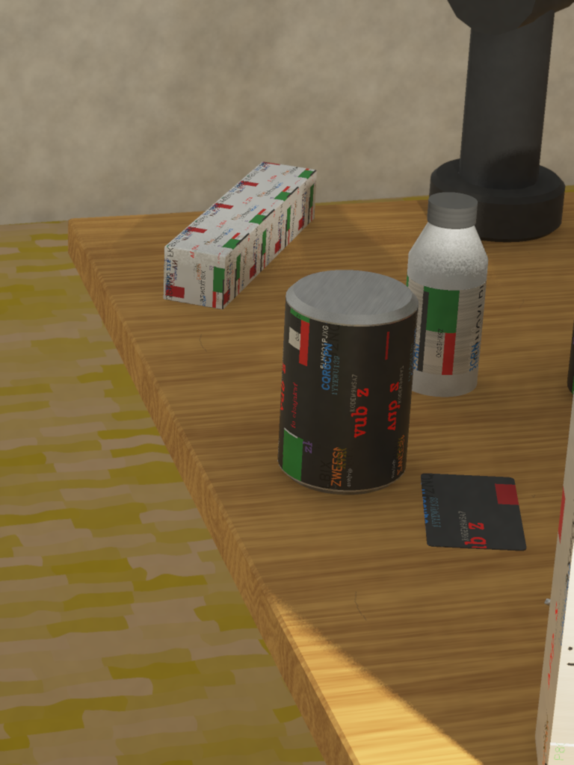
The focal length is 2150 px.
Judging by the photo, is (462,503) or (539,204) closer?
(462,503)

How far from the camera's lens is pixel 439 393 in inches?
52.55

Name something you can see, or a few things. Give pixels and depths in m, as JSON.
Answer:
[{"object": "bottle", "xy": [448, 296], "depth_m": 1.308}, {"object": "can", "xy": [347, 381], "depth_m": 1.176}]

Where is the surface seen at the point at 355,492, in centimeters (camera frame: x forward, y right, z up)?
(120.7, 3.8, -6.2)

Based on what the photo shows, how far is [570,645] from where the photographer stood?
0.910 m

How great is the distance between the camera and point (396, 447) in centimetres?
120.9

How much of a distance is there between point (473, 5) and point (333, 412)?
46.2 cm

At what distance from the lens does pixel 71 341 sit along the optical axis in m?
3.497

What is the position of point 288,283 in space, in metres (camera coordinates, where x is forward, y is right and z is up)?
(1.495, 0.001, 0.069)

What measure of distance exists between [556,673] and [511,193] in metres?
0.712

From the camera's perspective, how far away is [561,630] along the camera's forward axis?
0.914 meters

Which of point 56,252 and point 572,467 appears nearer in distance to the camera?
point 572,467

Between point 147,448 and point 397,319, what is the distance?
2005 millimetres

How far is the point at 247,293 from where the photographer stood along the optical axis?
147.5cm

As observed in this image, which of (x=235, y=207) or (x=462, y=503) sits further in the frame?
(x=235, y=207)

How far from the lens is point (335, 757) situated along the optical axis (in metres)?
1.002

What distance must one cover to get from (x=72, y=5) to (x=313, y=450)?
2.759 m

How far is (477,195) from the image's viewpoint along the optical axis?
5.173 ft
